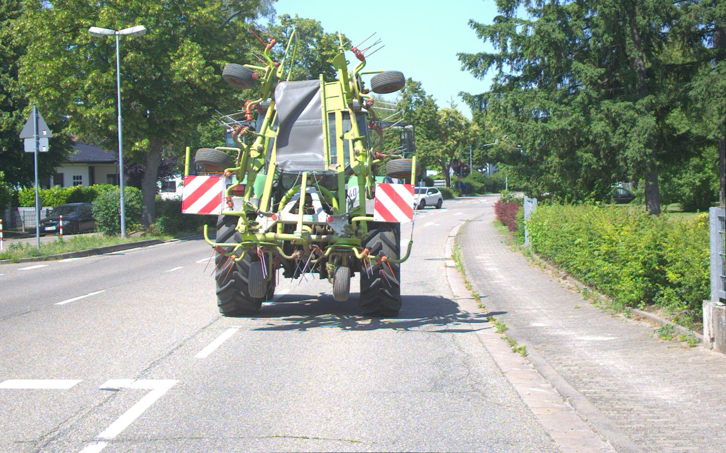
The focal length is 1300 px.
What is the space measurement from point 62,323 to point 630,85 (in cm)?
3007

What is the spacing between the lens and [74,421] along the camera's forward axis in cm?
885

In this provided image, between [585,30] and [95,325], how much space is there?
2438cm

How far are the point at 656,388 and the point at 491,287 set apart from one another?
459 inches

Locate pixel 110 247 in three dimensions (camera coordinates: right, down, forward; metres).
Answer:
(-6.43, 0.66, 33.29)

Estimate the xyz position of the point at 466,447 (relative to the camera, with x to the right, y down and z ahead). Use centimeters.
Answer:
(65, 139, 804)

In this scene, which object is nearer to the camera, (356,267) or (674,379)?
(674,379)

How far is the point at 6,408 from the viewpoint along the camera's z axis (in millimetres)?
9449

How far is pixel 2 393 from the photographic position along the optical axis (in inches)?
400

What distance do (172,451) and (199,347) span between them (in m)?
5.44

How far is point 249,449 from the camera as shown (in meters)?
7.89

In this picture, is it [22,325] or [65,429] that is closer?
[65,429]

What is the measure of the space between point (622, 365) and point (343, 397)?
301 cm

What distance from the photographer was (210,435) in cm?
839

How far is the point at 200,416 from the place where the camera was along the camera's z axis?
9125 mm

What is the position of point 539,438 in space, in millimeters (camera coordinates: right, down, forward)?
(1155, 1390, 8353)

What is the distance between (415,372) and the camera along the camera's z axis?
11492mm

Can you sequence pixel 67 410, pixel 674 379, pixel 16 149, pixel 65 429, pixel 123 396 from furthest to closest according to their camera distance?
pixel 16 149 → pixel 674 379 → pixel 123 396 → pixel 67 410 → pixel 65 429

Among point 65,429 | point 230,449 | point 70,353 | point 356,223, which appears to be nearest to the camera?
point 230,449

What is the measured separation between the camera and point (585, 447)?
8.02 m

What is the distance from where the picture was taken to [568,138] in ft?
116

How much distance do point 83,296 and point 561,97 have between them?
2133 cm

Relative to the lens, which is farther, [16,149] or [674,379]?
[16,149]
